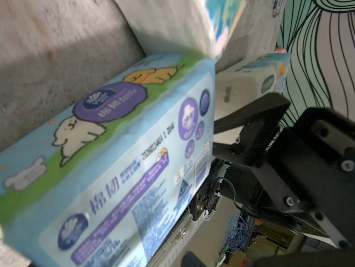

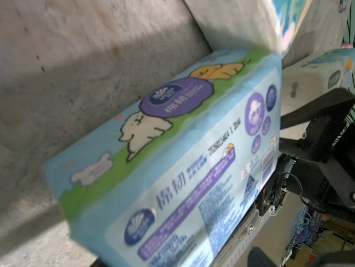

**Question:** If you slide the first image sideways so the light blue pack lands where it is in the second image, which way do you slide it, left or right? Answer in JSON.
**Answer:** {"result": "right"}

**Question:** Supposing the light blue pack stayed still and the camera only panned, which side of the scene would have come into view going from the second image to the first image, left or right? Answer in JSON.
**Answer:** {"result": "right"}

